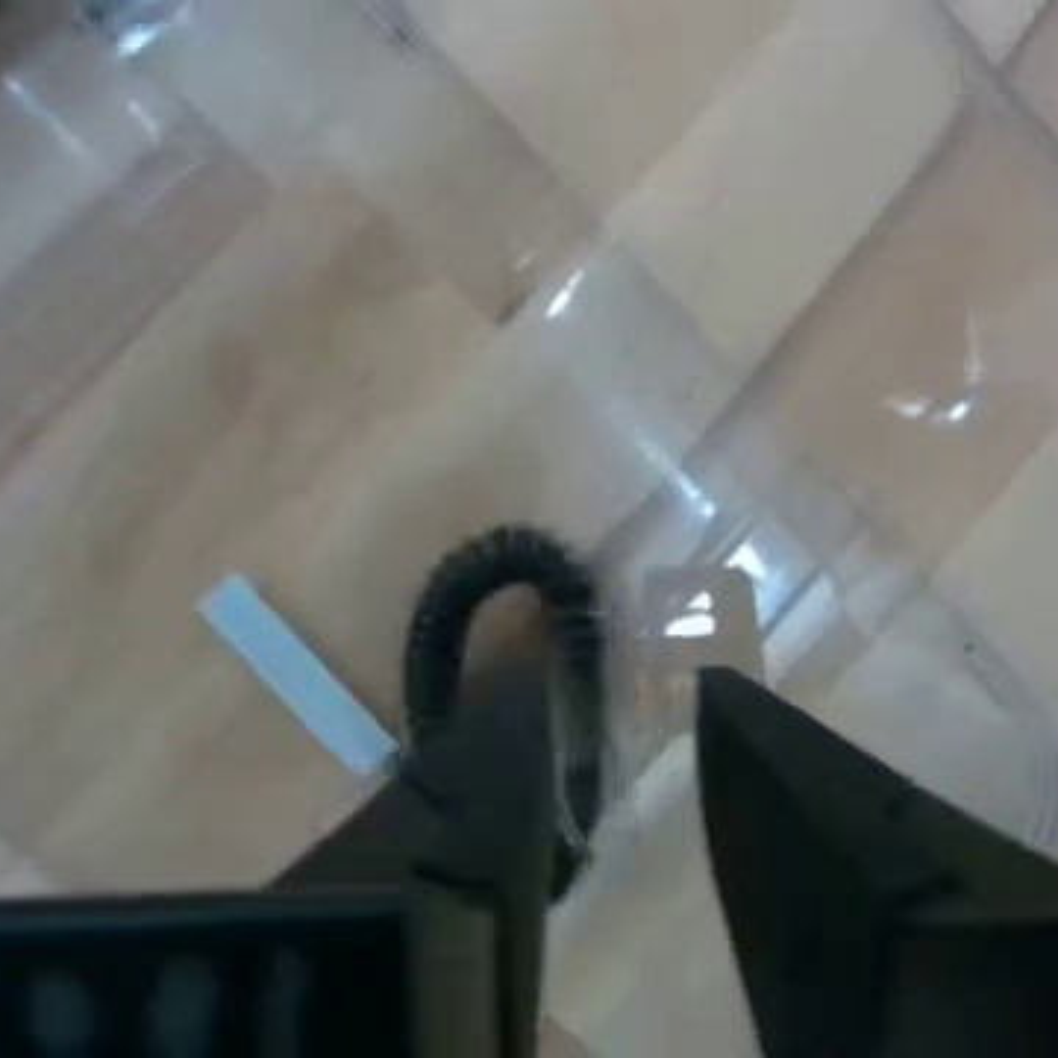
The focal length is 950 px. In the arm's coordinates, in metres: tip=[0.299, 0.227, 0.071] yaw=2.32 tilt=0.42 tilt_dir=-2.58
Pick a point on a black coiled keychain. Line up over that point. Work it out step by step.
Black coiled keychain: at (512, 556)
Spot straight below the gripper: (562, 655)
Error right in the image ≈ -0.011 m
Error up in the image ≈ 0.020 m
Image right, in the arm's axes = (cos(yaw), sin(yaw)) = (cos(2.32), sin(2.32)) = (-0.681, 0.732)
Image up, in the arm's axes = (-sin(yaw), cos(yaw)) = (-0.732, -0.681)
Move = error right × image right + error up × image up = -0.011 × (-0.681, 0.732) + 0.020 × (-0.732, -0.681) = (-0.007, -0.022) m
Target = tip + move = (0.299, 0.227) + (-0.007, -0.022) = (0.292, 0.205) m
Distance to move = √((-0.007)² + (-0.022)²) = 0.023 m
Lined up to begin with (within 0.02 m)? 0.023 ≥ 0.02, so no
